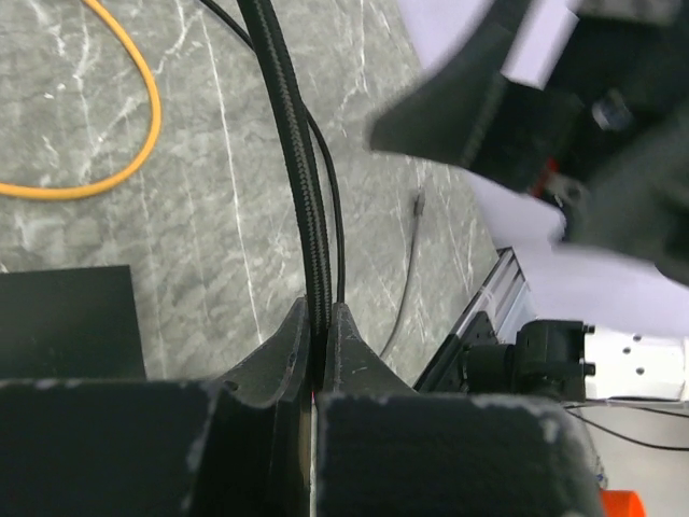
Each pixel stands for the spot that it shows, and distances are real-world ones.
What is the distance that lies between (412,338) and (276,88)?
41.4 cm

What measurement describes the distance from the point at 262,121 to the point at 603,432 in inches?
36.81

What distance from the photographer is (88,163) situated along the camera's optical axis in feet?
0.876

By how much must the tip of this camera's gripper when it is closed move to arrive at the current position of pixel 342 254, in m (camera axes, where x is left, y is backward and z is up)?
(-0.006, -0.273, 0.024)

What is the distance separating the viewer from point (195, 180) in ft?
1.051

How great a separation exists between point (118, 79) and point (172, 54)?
55 millimetres

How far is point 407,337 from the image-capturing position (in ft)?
1.557

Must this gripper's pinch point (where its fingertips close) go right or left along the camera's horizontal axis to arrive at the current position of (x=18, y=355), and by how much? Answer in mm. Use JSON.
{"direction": "left", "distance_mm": 152}

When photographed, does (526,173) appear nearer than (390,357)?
Yes

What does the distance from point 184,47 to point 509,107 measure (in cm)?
26.4

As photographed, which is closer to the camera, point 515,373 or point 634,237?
point 634,237

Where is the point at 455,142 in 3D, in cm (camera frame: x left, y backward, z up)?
(-5.5, -20.6, 5.8)

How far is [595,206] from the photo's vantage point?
115 millimetres

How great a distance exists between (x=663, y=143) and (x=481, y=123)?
100mm

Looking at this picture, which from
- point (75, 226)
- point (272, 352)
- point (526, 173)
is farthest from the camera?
point (75, 226)

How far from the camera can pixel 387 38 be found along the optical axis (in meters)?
0.582

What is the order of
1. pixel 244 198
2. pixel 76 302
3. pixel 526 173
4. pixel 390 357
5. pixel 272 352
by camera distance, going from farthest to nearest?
pixel 390 357
pixel 244 198
pixel 76 302
pixel 526 173
pixel 272 352

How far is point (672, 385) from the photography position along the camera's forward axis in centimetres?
38.6

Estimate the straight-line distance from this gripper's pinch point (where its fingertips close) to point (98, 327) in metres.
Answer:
0.153

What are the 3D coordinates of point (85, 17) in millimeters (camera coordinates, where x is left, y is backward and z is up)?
(175, -284, 166)

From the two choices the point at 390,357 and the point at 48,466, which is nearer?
the point at 48,466

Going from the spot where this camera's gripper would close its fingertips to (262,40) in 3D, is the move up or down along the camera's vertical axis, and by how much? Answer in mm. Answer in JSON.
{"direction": "up", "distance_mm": 70}

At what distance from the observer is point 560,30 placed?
572mm

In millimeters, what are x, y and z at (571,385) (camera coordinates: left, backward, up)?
(-231, -424, -126)

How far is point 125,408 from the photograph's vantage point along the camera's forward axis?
0.033m

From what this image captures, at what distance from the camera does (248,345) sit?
0.325 meters

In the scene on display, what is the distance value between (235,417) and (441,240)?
0.557 meters
